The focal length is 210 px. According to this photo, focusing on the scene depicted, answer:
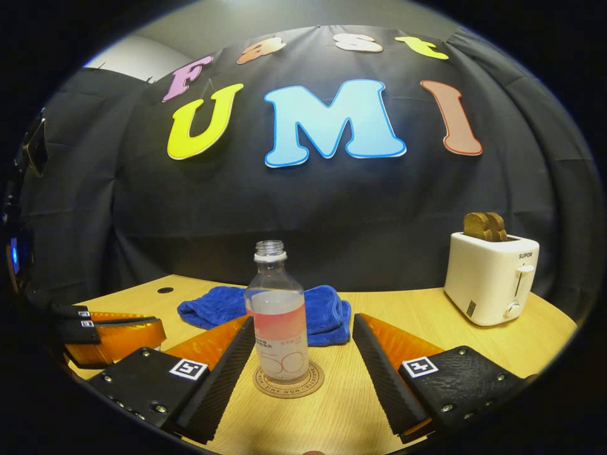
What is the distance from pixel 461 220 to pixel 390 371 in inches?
19.74

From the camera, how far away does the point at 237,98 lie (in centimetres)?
53.7

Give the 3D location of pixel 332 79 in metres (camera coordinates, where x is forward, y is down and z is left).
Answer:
(0.465, -0.515, -0.088)

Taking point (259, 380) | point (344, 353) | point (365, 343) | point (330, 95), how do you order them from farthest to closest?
point (330, 95), point (344, 353), point (259, 380), point (365, 343)

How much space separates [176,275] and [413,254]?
2.585 ft

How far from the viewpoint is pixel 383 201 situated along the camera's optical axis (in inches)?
17.71

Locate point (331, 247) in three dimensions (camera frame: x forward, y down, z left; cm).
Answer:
(49.1, 5.5, -6.8)

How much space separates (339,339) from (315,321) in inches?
2.11

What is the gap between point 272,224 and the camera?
0.520 meters

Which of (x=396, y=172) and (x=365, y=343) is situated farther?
(x=396, y=172)

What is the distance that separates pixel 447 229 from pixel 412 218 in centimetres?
10.2

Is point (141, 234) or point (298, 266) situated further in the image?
point (141, 234)

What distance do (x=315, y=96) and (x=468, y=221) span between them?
0.533 meters

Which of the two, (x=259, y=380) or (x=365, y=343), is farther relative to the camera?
(x=259, y=380)

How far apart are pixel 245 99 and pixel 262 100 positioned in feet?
0.239

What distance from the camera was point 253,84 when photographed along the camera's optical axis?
1.736 feet

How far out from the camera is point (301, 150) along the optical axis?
0.482 metres

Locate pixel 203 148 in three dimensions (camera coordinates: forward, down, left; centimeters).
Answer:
(54.6, -28.4, 31.4)

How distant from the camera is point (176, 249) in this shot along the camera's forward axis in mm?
619

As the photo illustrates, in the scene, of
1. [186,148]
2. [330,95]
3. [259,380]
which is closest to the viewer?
[259,380]

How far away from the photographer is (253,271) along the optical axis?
55.5 centimetres

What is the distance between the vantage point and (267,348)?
16.2 centimetres

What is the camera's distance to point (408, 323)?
0.299m
